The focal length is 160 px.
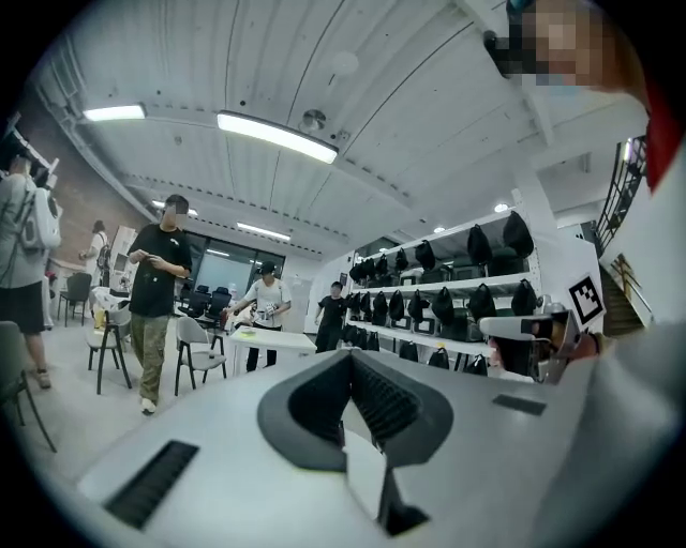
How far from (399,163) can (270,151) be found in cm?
162.0

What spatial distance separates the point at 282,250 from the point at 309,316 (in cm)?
219.0

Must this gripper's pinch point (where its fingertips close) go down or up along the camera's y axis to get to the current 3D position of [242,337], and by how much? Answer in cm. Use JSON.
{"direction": "down", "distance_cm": 54.9}

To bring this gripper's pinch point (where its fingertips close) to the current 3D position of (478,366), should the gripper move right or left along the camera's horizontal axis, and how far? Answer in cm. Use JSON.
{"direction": "right", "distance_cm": 73.6}

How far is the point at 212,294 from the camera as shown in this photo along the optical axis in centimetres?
340.6

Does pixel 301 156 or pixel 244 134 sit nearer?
pixel 244 134

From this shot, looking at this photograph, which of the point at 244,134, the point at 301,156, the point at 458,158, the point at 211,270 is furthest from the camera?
the point at 211,270

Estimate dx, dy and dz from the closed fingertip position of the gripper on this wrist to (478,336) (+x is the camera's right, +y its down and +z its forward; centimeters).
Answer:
(93.6, 41.6, 81.7)

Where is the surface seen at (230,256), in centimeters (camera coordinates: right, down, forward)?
(-342.6, -44.9, 417.7)

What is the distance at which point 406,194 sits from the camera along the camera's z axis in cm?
220.1

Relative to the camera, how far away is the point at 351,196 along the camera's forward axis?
2459mm

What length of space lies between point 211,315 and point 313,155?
4.188 meters

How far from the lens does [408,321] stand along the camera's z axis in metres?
1.572

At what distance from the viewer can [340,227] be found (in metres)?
3.535

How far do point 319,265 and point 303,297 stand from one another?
1238 millimetres

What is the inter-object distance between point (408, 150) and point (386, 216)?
1.428 metres

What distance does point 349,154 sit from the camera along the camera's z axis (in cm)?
168.0

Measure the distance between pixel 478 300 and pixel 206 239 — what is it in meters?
5.923

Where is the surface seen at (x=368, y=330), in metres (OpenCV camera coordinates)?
(0.234, 0.652, 1.720)

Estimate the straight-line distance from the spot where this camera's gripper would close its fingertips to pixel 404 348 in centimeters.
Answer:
125.1

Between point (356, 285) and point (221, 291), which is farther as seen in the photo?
point (221, 291)

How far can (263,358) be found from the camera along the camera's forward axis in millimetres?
2524

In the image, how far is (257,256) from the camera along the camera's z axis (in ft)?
14.957

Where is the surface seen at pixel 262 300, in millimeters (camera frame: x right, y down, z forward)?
(-1081, 368, 1907)

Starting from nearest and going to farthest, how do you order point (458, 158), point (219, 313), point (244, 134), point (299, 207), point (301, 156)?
point (244, 134)
point (458, 158)
point (301, 156)
point (299, 207)
point (219, 313)

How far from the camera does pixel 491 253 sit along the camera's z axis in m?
0.840

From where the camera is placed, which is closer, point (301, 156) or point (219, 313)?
point (301, 156)
